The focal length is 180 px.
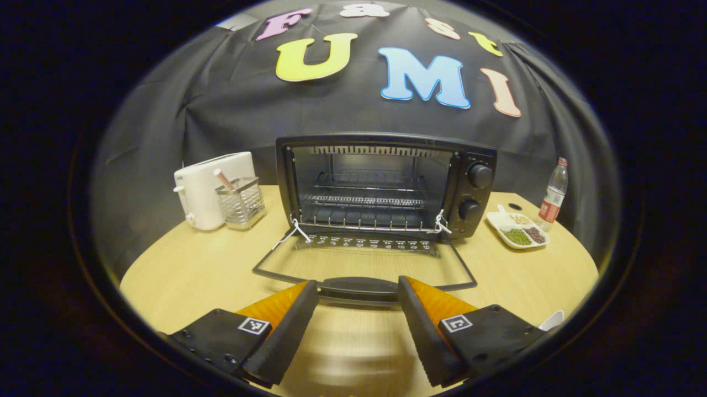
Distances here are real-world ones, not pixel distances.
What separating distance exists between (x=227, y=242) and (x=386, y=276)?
325 millimetres

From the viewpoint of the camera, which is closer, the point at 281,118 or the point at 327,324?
the point at 327,324

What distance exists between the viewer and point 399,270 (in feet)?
0.795

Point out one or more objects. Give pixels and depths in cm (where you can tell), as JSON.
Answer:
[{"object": "round wooden table", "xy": [193, 270]}, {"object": "door handle", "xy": [337, 287], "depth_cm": 17.2}, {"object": "wire rack", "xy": [364, 201]}, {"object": "wire holder", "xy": [240, 201]}, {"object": "black electric oven", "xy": [387, 182]}, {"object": "bottle", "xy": [552, 195]}]

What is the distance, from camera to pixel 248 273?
0.226 m

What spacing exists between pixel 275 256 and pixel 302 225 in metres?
0.085

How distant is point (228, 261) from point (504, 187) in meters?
0.961

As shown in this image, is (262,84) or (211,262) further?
(262,84)

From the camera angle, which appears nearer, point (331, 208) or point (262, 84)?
point (331, 208)

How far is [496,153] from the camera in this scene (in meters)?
0.202

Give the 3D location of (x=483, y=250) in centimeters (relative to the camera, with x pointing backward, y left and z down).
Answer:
(-26.3, -24.9, 10.7)

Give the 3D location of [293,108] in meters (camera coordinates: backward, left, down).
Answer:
(-0.529, 0.219, -0.382)

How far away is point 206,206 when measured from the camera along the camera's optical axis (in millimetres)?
303

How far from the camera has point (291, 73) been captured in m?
0.459

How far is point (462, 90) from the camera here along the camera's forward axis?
17.88 inches

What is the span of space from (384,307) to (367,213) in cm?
21.6

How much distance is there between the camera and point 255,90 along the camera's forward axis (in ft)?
1.565

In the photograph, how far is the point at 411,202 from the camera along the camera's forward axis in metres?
0.377
